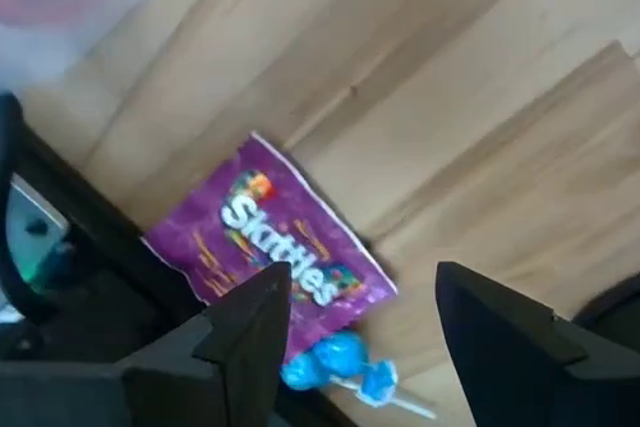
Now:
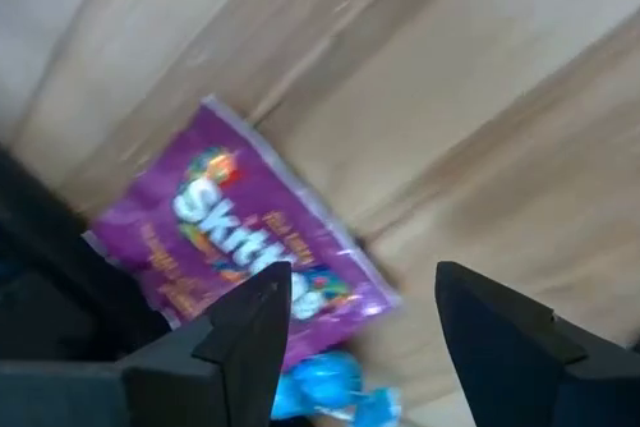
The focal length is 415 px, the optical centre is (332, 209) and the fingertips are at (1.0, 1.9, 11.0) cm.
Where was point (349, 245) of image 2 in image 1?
[359, 245]
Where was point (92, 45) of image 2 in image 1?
[159, 89]
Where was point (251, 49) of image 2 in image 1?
[286, 97]
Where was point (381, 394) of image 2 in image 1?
[383, 365]
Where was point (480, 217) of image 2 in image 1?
[461, 222]
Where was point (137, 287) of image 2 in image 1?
[186, 281]
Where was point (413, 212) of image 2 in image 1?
[409, 219]
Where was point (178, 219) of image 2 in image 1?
[224, 225]
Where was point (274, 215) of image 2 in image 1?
[301, 222]
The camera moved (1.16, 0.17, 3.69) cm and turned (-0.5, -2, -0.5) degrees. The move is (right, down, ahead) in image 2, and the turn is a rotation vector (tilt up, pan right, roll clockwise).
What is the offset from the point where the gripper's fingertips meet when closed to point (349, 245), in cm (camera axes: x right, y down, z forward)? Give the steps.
Same point in image 1: (359, 245)
Lens distortion: small
With the camera's turn undone = (359, 245) rotated by (0.5, 2, 0.5) degrees = (373, 242)
Shift in x = 373 - 349 = 24 px
Pixels from centre = 373 - 332 = 41 px
Depth = (focal length × move right - pixels from centre × move ahead) / shift = (415 × 1.16 - 41 × 3.69) / 24 = (481.4 - 151.29) / 24 = 330.11 / 24 = 13.8 cm
Right of the camera = (x - centre x) × depth / focal length = (349 - 332) × 13.8 / 415 = 0.6 cm
Down from the camera = (y - centre y) × depth / focal length = (245 - 209) × 13.8 / 415 = 1.2 cm
Offset = (right, down, depth) - fingertips = (0.6, 1.2, 13.8) - (1.0, 1.9, 11.0) = (-0.4, -0.7, 2.8) cm
Between the fingers? no
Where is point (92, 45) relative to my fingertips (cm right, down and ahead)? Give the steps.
Same point in image 1: (159, 89)
Lens distortion: small
With the camera's turn undone = (159, 89) rotated by (0.5, 2, 0.5) degrees = (176, 85)
Shift in x = 176 - 92 = 84 px
Pixels from centre = 176 - 332 = -156 px
Depth = (focal length × move right - pixels from centre × move ahead) / shift = (415 × 1.16 - (-156) × 3.69) / 84 = (481.4 - (-575.64)) / 84 = 1057.04 / 84 = 12.6 cm
Right of the camera = (x - centre x) × depth / focal length = (92 - 332) × 12.6 / 415 = -7.3 cm
Down from the camera = (y - centre y) × depth / focal length = (45 - 209) × 12.6 / 415 = -5.0 cm
Offset = (right, down, depth) - fingertips = (-7.3, -5.0, 12.6) - (1.0, 1.9, 11.0) = (-8.3, -6.9, 1.6) cm
Between the fingers? no
